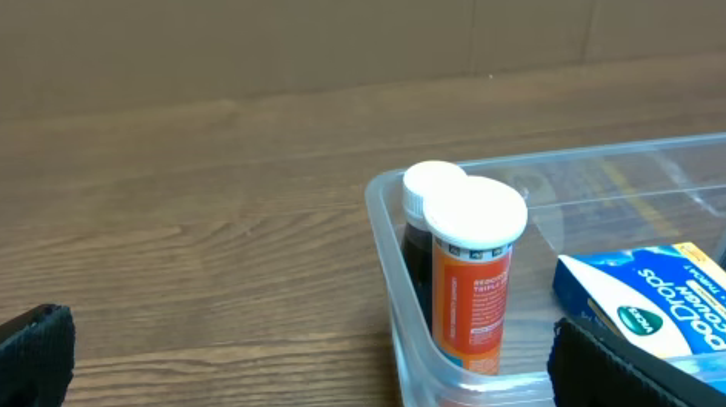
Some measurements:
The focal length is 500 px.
Please compare the white cap located at x=479, y=211 and the container located at x=628, y=195 and say which is nearer to the camera.
Options: the container | the white cap
Answer: the white cap
will need to grip the white cap located at x=479, y=211, how wide is it
Options: 0.070 metres | 0.150 metres | 0.032 metres
Answer: 0.032 metres
Length of the straight line joining the container located at x=628, y=195 and the white cap located at x=479, y=211?
Options: 0.083 metres | 0.169 metres | 0.344 metres | 0.041 metres
Answer: 0.169 metres
